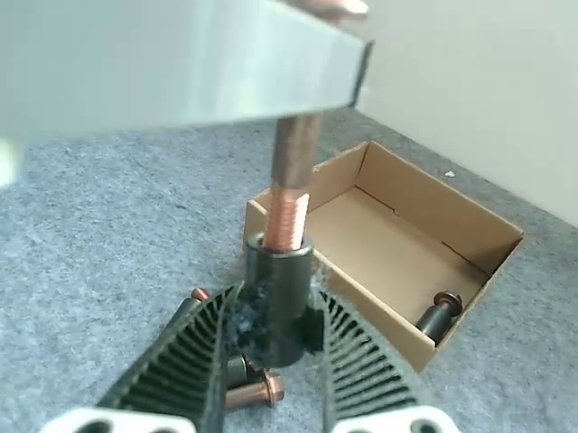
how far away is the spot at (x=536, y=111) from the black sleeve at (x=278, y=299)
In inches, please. Approx. 16.0 inches
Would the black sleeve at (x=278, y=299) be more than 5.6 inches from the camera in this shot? No
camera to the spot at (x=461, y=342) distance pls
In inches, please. Approx. 11.3 inches
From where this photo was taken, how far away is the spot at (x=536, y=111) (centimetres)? Approx. 40.6 centimetres
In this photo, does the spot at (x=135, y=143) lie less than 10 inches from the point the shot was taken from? No
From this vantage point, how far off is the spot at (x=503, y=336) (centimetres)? Approx. 29.9 centimetres
